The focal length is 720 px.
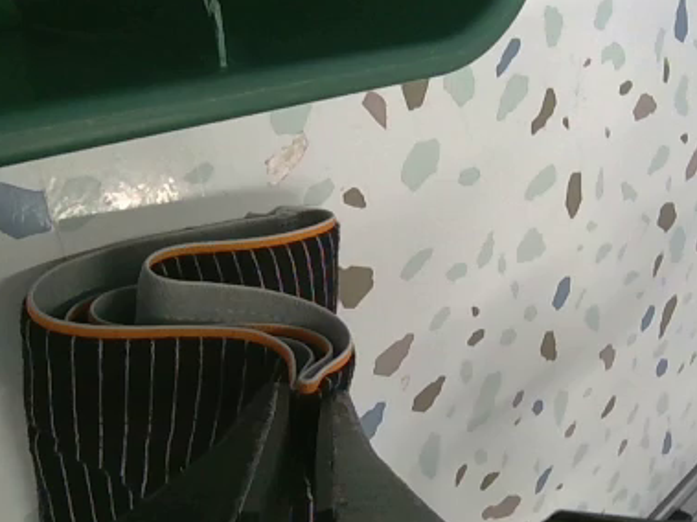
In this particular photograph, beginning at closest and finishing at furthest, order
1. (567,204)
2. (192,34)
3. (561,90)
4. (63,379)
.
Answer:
(192,34), (63,379), (561,90), (567,204)

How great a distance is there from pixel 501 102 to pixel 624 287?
0.15 meters

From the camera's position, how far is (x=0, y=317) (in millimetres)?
160

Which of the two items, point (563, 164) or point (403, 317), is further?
point (563, 164)

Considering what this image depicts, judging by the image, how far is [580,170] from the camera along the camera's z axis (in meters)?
0.31

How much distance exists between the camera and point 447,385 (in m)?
0.28

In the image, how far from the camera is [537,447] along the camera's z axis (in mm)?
349

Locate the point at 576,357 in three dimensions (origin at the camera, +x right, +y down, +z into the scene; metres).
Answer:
(0.112, 0.048, 0.352)

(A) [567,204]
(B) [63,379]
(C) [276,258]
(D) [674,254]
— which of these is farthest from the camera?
(D) [674,254]

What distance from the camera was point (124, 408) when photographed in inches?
5.83

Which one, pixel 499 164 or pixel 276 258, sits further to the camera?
pixel 499 164

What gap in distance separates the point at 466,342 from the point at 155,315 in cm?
16.1

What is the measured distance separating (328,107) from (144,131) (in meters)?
0.13

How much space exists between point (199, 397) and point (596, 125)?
23.0cm

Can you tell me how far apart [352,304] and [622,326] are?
0.662 ft

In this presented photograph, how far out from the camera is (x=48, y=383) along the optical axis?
0.496ft

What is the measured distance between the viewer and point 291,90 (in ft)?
0.31

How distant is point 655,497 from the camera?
1.591 feet

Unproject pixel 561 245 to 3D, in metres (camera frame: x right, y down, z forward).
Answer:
(0.093, -0.007, 0.315)

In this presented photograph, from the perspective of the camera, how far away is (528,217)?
291 mm

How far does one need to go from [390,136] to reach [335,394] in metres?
0.12

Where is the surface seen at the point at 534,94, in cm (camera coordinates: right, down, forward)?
(7.0, -6.3, 27.2)

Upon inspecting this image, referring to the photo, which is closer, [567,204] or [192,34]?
[192,34]
